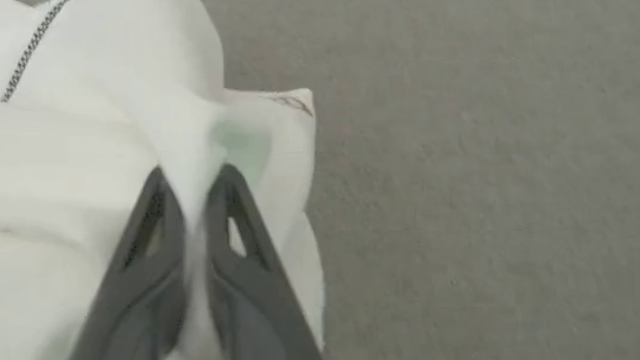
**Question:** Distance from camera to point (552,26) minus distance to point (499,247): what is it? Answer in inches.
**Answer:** The depth of point (552,26) exceeds that of point (499,247) by 2.8 inches.

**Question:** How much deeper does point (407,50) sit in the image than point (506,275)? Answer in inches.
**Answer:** Point (407,50) is more remote from the camera than point (506,275) by 2.2 inches.

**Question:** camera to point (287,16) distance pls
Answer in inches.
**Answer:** The z-distance from the camera to point (287,16) is 12.2 inches.

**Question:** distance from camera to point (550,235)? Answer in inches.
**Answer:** In camera coordinates, point (550,235) has a depth of 10.1 inches.

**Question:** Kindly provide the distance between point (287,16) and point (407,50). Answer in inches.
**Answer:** Point (287,16) and point (407,50) are 2.5 inches apart.

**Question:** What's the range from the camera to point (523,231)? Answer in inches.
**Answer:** The depth of point (523,231) is 10.1 inches.

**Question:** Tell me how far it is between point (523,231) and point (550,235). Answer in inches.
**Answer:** In the real scene, point (523,231) and point (550,235) are separated by 0.4 inches, point to point.

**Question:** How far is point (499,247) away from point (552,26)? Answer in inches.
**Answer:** Taking depth into account, point (499,247) and point (552,26) are 5.4 inches apart.

